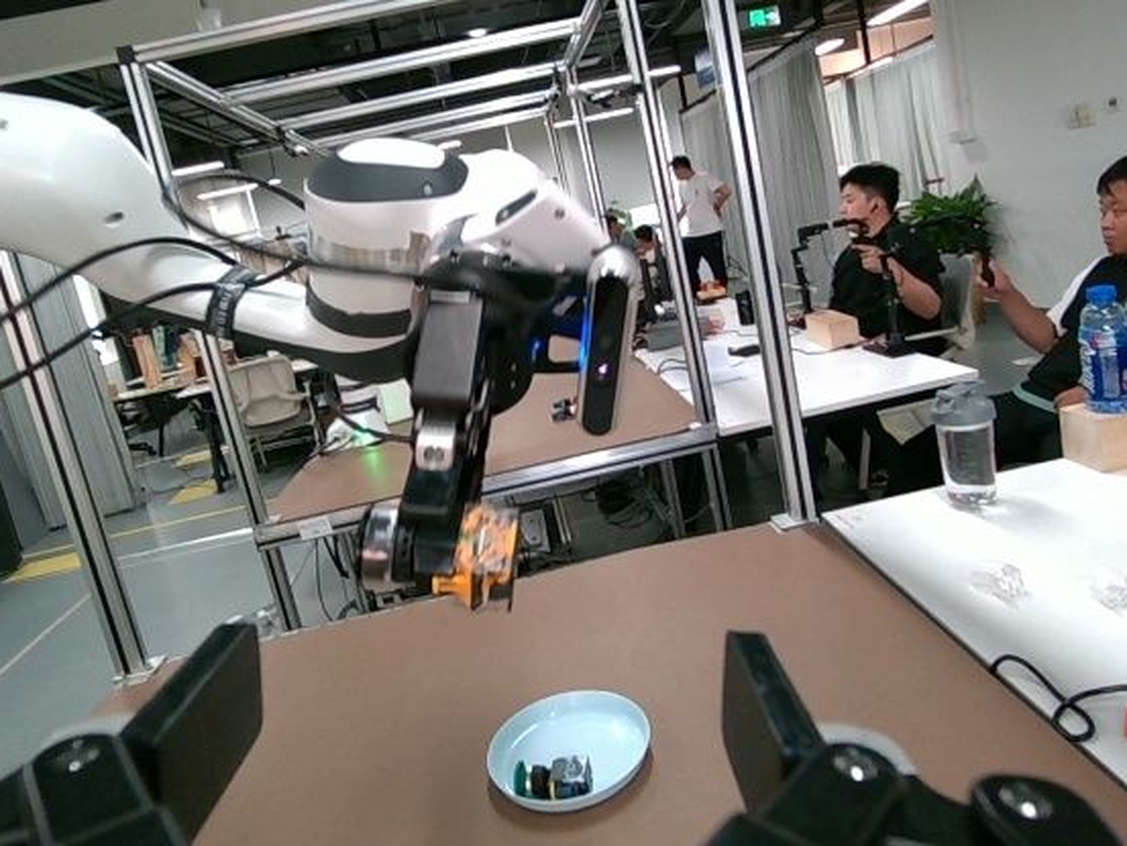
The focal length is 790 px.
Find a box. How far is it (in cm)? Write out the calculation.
Position in the image: (834, 331)
Edge pixels: (809, 332), (857, 324)
Size in the image = sqrt((857 - 809)^2 + (332 - 324)^2) = 49 px
Actual size ≈ 16.9 cm
Distance = focal length * actual size / size in the image = 790 * 16.9 / 49 = 272.5 cm
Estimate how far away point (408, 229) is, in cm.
50.3
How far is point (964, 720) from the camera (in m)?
0.810
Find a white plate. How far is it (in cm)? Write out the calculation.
Position in the image: (598, 724)
Edge pixels: (488, 752), (645, 752)
Size in the image = 645 - 488 = 157 px
Actual size ≈ 17.8 cm
Distance = focal length * actual size / size in the image = 790 * 17.8 / 157 = 89.6 cm
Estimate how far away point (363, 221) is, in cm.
49.7
